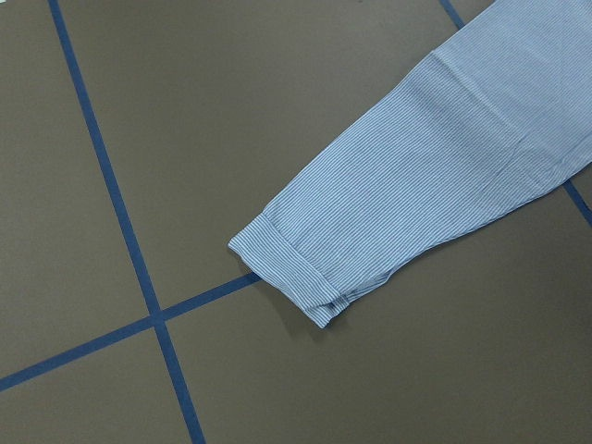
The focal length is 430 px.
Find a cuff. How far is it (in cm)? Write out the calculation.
Pixel: (260, 244)
Edge pixels: (244, 228), (331, 318)
Apparent size = √((331 − 244)² + (318 − 228)²) = 125 px
Real size ≈ 11.1 cm
Depth = focal length × real size / apparent size = 430 × 11.1 / 125 = 38.2 cm
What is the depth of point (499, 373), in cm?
35.9
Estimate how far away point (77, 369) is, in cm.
35.8
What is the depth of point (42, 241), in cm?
39.1
